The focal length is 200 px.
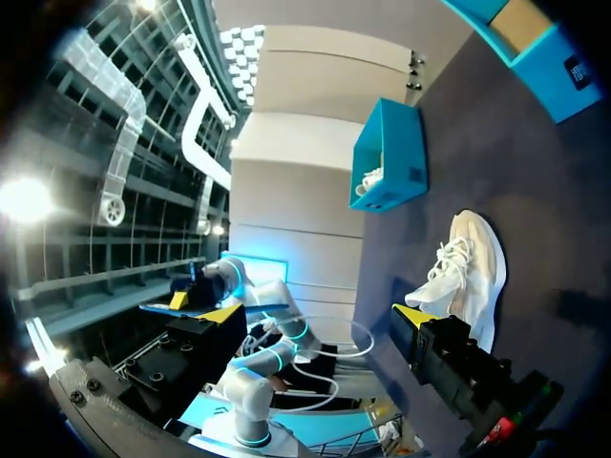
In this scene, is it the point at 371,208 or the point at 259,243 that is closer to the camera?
the point at 371,208

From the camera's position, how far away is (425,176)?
1.607 ft

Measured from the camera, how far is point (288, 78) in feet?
5.491

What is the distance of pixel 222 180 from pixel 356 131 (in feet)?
16.444

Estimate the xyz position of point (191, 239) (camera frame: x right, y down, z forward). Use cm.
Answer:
(-441.3, 14.4, 598.2)

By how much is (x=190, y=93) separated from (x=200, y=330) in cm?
651.8

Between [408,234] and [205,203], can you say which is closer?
[408,234]

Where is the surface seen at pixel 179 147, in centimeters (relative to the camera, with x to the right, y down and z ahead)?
(-394.2, -246.9, 427.5)

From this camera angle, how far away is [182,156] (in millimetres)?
4609

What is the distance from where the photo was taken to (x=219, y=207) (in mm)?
6458

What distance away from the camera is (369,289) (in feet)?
2.819

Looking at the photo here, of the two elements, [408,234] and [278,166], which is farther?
[278,166]

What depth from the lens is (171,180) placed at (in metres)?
4.461

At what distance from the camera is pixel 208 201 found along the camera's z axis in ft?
19.639

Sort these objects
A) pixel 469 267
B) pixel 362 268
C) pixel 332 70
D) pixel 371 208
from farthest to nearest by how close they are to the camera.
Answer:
pixel 332 70, pixel 362 268, pixel 371 208, pixel 469 267

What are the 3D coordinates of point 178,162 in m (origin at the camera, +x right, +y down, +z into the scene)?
(-4.080, -2.095, 4.519)

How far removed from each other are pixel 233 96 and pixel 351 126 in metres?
5.013

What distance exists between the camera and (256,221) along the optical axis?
2051 mm

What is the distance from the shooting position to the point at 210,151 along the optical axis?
213.82 inches

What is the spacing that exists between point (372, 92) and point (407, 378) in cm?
247.0

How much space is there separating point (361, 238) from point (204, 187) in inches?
230.64

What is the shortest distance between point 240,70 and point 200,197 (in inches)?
168.15

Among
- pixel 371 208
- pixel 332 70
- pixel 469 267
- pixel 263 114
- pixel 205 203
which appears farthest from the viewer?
pixel 205 203
